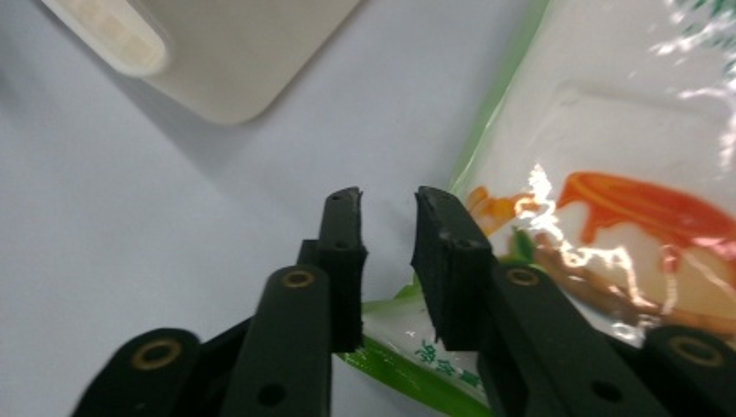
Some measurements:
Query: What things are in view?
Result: A black gripper, a shiny plastic package with green edges, and part of an off-white object on a pale surface.
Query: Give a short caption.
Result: Robot gripper at a glossy food package
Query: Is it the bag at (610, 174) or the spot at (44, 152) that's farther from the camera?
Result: the spot at (44, 152)
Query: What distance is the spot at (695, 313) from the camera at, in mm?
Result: approximately 82 mm
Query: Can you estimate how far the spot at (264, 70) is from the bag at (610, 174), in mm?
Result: approximately 119 mm
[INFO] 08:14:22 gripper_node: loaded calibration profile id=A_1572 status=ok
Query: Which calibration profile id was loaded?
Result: A_1572
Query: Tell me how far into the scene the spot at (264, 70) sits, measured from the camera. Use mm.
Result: approximately 142 mm
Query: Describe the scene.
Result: A black two-fingered gripper reaches over a pale, plain surface toward a glossy plastic package with green edges and orange-red artwork. One finger overlaps the package near its corner. Part of an off-white object with a rounded corner shows at the top left.
